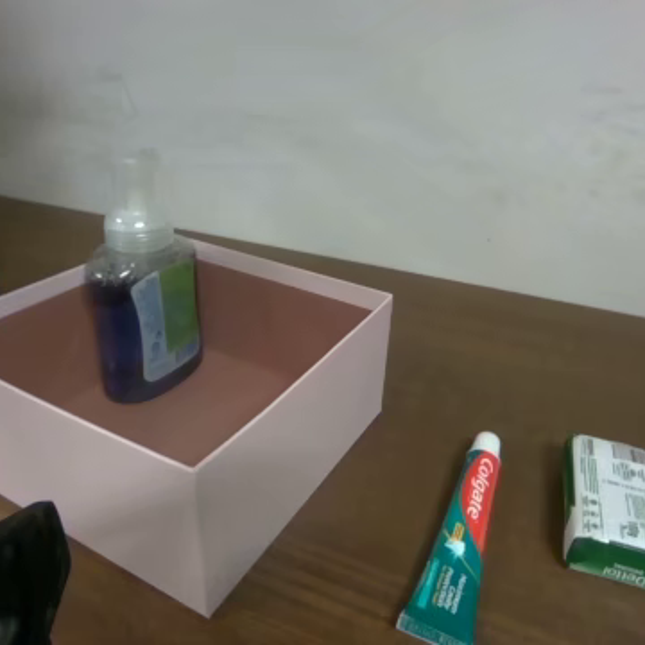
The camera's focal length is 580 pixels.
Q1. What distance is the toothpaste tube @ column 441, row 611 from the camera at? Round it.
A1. About 27 centimetres

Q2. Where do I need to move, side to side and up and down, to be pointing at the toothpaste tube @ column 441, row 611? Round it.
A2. Right by 4 centimetres, down by 16 centimetres

